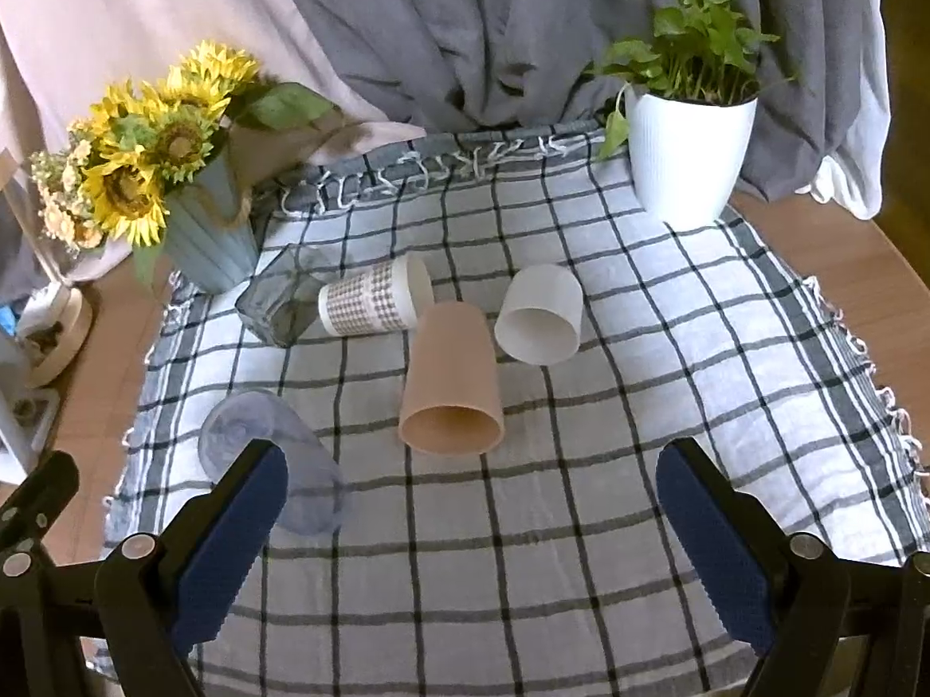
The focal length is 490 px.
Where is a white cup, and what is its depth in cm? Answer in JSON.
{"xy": [536, 329], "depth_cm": 38.7}
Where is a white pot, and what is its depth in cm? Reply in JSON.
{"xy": [687, 149], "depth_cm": 41.7}
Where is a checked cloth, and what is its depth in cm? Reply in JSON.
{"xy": [523, 584], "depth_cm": 28.6}
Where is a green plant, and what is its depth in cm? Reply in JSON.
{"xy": [700, 56], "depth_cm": 39.1}
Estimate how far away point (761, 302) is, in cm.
40.8
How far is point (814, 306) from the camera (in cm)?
38.5
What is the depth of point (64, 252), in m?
0.61
